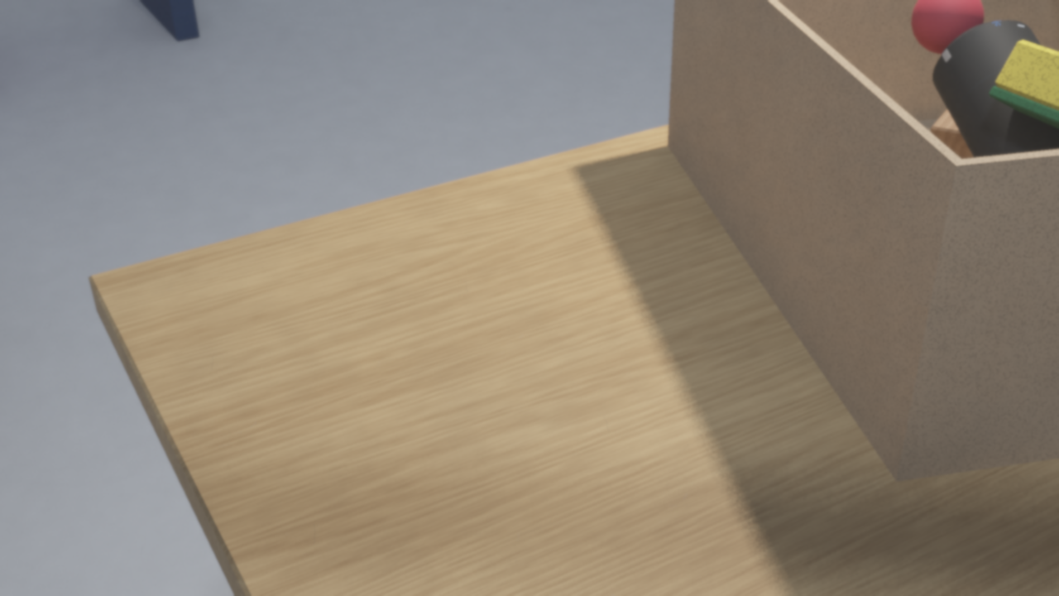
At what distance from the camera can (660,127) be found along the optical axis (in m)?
0.943

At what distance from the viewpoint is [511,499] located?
0.573 m

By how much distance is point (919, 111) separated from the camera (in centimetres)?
93.3

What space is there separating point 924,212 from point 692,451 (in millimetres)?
167

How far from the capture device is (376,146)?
2475 mm

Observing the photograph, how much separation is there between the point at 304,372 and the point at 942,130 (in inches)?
18.24

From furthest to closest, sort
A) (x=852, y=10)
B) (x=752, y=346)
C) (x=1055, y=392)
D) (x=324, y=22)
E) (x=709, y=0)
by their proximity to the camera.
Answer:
(x=324, y=22) → (x=852, y=10) → (x=709, y=0) → (x=752, y=346) → (x=1055, y=392)

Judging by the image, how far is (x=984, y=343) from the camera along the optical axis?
21.39 inches

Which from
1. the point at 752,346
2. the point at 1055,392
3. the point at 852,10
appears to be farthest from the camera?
the point at 852,10

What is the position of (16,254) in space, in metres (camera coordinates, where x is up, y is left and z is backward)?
(0.077, 0.913, -2.114)

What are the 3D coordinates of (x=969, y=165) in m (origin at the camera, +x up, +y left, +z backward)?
(0.055, -0.182, -0.491)

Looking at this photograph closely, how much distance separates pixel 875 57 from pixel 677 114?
0.162 m

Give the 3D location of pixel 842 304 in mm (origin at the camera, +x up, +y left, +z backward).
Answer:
(-3, -163, -619)

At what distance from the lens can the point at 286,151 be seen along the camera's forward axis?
2466 mm

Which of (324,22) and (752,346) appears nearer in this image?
(752,346)

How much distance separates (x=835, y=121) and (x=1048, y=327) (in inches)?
5.69

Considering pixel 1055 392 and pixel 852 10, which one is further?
pixel 852 10

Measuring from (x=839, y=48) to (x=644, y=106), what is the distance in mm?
1756

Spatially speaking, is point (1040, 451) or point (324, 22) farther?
point (324, 22)

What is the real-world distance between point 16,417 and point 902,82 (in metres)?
1.340

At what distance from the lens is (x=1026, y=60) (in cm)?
64.3

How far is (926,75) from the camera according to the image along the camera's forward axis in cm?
91.8

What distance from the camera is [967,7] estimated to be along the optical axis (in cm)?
71.5
